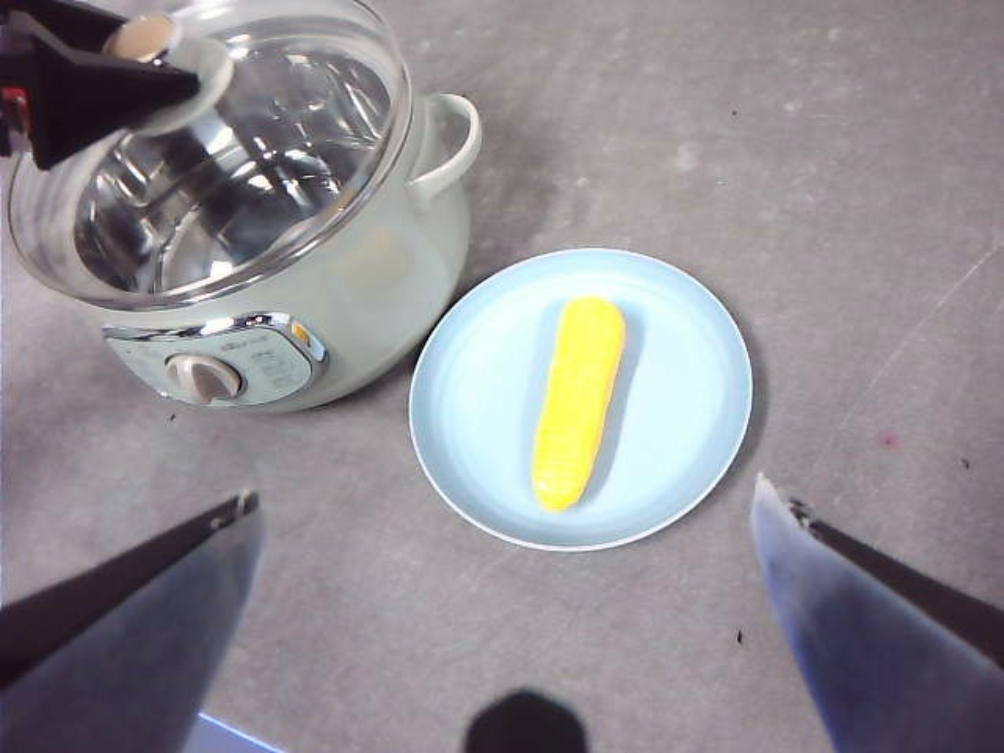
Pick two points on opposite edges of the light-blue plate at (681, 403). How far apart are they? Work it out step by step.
True size ≈ 19.8 cm
Edge pixels: (410, 400), (750, 400)
Apparent size = 750 - 410 = 340 px
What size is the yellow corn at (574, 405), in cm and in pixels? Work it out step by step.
True size ≈ 12.8 cm
Edge pixels: (550, 508), (600, 298)
Apparent size = √((600 - 550)² + (508 - 298)²) = 216 px
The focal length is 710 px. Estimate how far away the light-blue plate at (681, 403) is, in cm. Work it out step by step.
Depth = focal length × true size / apparent size = 710 × 19.8 / 340 = 41.3 cm
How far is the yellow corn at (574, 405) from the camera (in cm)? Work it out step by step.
Depth = focal length × true size / apparent size = 710 × 12.8 / 216 = 42.1 cm
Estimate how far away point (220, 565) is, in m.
0.094
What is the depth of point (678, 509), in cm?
36.9
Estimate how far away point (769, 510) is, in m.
0.105
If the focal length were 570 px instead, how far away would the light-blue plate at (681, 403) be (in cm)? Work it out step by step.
Depth = focal length × true size / apparent size = 570 × 19.8 / 340 = 33.2 cm
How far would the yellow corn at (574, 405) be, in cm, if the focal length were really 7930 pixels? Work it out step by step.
Depth = focal length × true size / apparent size = 7930 × 12.8 / 216 = 469.9 cm
